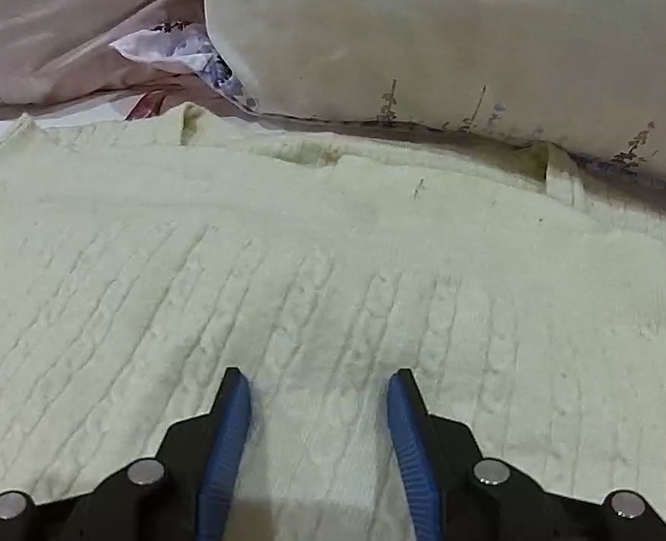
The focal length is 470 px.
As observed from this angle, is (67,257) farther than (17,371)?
Yes

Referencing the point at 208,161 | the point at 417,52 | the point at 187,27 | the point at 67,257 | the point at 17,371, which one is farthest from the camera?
the point at 187,27

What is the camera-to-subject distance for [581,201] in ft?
0.601

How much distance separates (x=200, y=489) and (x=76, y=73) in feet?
0.912

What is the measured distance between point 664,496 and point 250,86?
9.41 inches

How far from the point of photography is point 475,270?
0.149 metres

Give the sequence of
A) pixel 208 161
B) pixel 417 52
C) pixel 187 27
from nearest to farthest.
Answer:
pixel 417 52, pixel 208 161, pixel 187 27

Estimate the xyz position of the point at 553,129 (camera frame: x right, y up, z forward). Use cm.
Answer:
(9.7, 6.2, 18.2)

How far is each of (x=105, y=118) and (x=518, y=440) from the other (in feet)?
0.898

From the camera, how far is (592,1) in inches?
5.04

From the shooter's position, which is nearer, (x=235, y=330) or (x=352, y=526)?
(x=352, y=526)

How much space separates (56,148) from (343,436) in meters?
0.211

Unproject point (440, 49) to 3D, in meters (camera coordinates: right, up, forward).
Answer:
(0.044, 0.088, 0.169)

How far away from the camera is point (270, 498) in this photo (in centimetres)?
10.0

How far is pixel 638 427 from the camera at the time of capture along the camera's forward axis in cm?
10.7

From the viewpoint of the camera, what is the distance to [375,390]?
0.120 m

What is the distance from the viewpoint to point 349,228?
164mm

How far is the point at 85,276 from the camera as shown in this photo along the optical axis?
147 mm

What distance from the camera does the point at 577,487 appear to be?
0.320 ft

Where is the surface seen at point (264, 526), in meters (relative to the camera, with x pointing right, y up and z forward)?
(-0.015, -0.059, 0.095)

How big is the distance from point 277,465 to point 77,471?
0.054 m

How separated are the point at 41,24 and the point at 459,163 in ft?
0.840

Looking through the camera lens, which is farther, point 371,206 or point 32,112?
point 32,112
